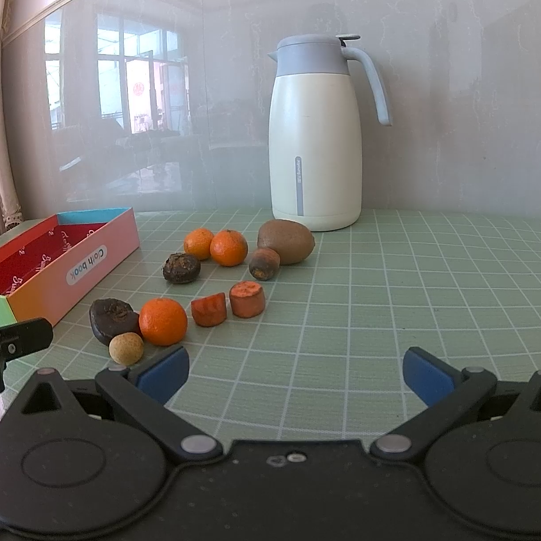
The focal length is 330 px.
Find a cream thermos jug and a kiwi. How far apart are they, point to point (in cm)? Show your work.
Cream thermos jug: at (316, 131), depth ≈ 38.7 cm
Kiwi: at (291, 239), depth ≈ 34.6 cm
Difference across the image ≈ 14.4 cm
Depth difference = 38.7 - 34.6 = 4.1 cm
Straight-line distance = sqrt(difference across the image^2 + depth difference^2) = sqrt(14.4^2 + 4.1^2) = 15.0 cm
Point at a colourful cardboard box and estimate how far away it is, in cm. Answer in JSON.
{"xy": [49, 267], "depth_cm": 26.0}
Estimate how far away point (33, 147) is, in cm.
59.9
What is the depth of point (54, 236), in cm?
42.6
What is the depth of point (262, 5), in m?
0.416
